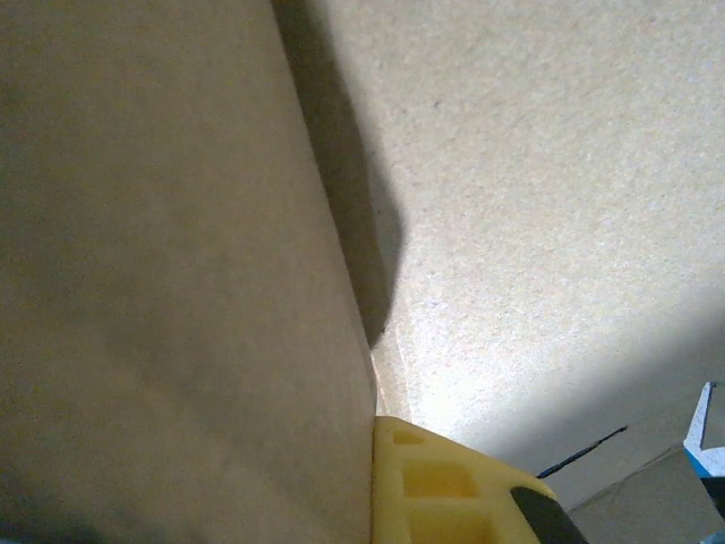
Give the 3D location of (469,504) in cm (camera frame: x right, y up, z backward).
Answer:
(1.4, -3.1, -5.9)

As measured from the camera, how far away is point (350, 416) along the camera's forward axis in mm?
74

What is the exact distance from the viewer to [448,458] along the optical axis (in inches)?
2.83

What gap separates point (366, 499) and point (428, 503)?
1.2cm

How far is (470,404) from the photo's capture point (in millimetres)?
142

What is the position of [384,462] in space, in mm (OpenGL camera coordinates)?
(3, -30, -71)

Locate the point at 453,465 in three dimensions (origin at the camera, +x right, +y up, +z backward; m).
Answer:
(0.014, -0.030, -0.071)

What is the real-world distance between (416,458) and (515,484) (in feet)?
0.052

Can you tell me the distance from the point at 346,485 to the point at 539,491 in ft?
0.092

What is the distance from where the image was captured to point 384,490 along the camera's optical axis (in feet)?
0.207

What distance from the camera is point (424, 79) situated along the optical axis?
0.064m

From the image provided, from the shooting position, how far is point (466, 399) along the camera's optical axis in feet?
0.454

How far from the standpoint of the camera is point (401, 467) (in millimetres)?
70

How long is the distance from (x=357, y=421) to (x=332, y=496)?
0.65 inches

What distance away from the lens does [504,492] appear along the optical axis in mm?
62

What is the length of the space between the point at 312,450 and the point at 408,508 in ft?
0.050

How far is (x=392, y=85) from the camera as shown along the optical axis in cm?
6.5
